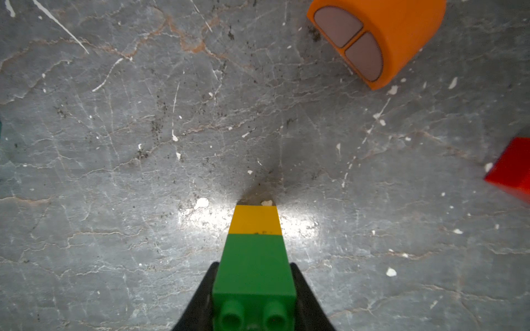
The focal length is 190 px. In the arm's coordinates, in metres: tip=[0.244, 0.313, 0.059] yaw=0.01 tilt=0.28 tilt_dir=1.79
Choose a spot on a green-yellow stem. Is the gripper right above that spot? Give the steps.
Green-yellow stem: pixel (256, 229)
Where the gripper would land: (256, 271)
Gap right in the picture ≈ -0.001 m
Gap up in the picture ≈ 0.012 m
Picture right, in the arm's axes = (cos(yaw), sin(yaw)) = (cos(0.01), sin(0.01)) = (1.000, 0.010)
Picture up, in the arm's axes = (-sin(yaw), cos(yaw)) = (-0.010, 1.000)
Move = gap right × picture right + gap up × picture up = -0.001 × (1.000, 0.010) + 0.012 × (-0.010, 1.000) = (-0.001, 0.012) m
Goal = tip + move = (0.244, 0.313) + (-0.001, 0.012) = (0.243, 0.325) m
Distance to move = √((-0.001)² + 0.012²) = 0.012 m
Lined up (within 0.02 m)? 0.012 < 0.02, so yes
